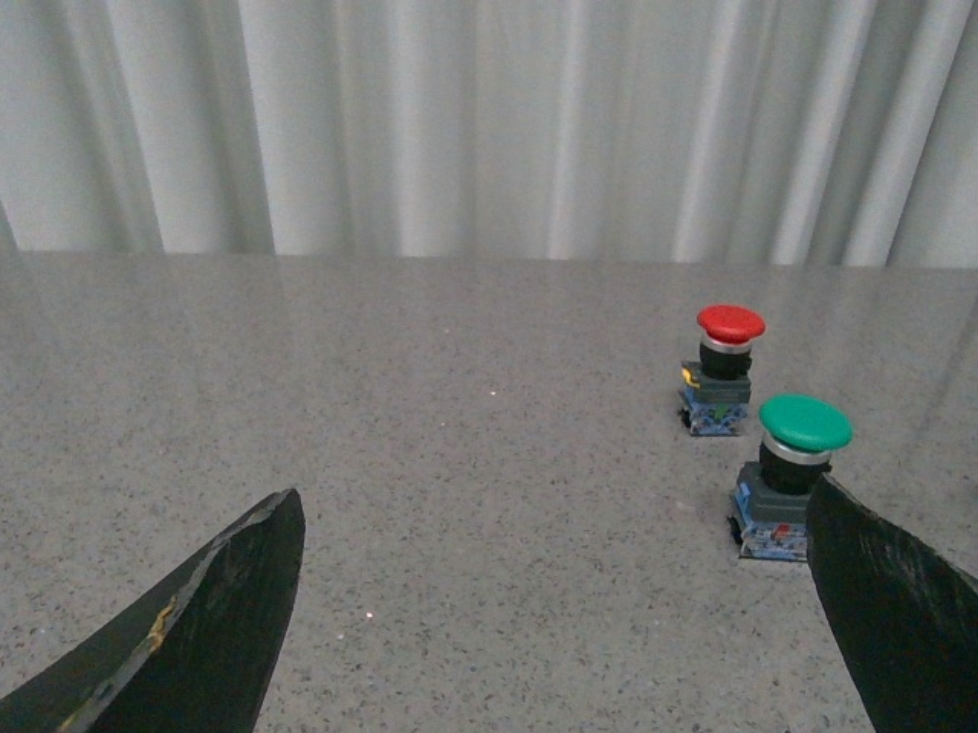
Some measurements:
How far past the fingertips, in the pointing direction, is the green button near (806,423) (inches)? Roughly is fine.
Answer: Still 5 inches.
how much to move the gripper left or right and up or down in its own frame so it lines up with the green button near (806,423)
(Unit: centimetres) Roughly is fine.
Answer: To line the gripper up with the green button near (806,423) in its own frame, it should move 13 centimetres to the right and 8 centimetres down.
